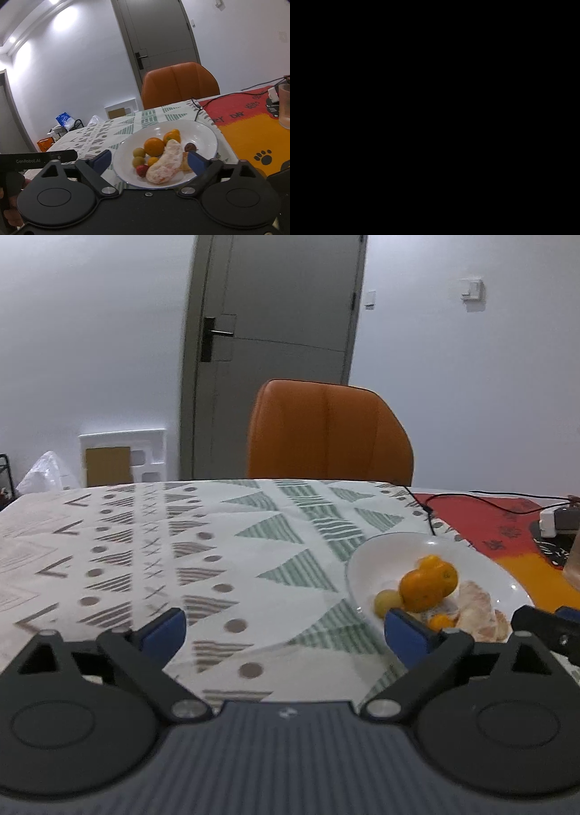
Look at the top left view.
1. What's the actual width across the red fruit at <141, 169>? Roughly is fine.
I'd say 2 cm.
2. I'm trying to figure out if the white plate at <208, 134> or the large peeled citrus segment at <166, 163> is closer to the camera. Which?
The nearer one is the large peeled citrus segment.
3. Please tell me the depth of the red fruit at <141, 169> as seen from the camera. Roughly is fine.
23 cm.
